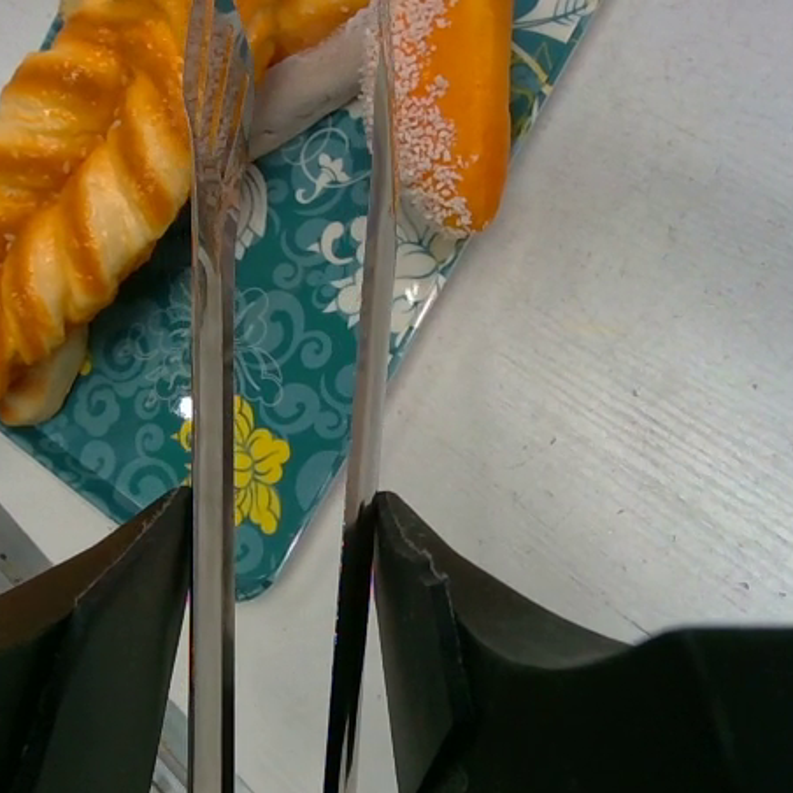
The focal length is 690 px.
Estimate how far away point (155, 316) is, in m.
0.33
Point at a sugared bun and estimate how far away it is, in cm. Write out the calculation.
Location: (453, 44)
Endpoints: (395, 118), (509, 118)
Span in pixels = 509 - 395 = 114 px
Physical span ~ 3.9 cm
Distance = focal length * physical span / span in pixels = 690 * 3.9 / 114 = 23.6 cm
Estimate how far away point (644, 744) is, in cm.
3.7
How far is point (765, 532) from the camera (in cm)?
23.0
